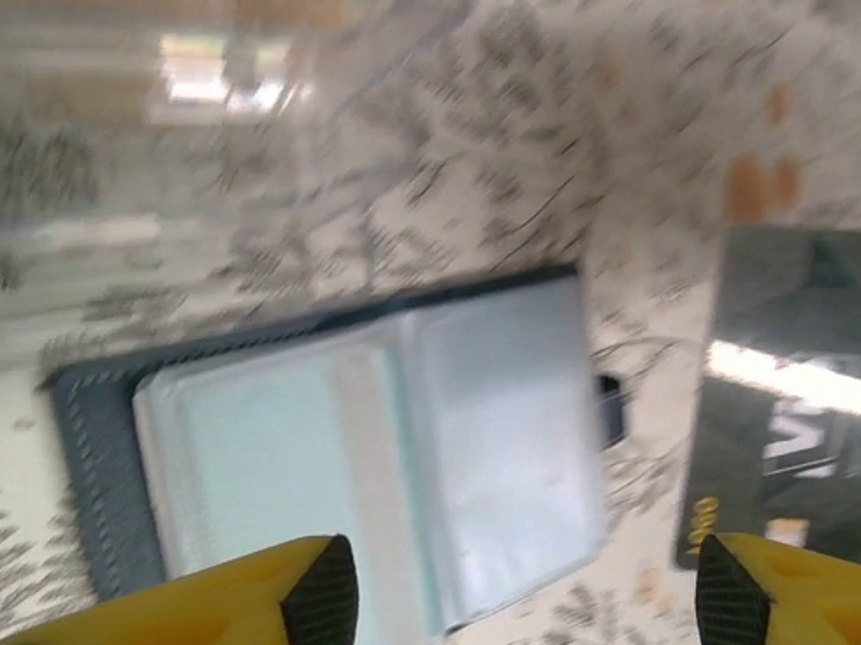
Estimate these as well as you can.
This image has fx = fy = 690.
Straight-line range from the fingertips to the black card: 8.9 centimetres.
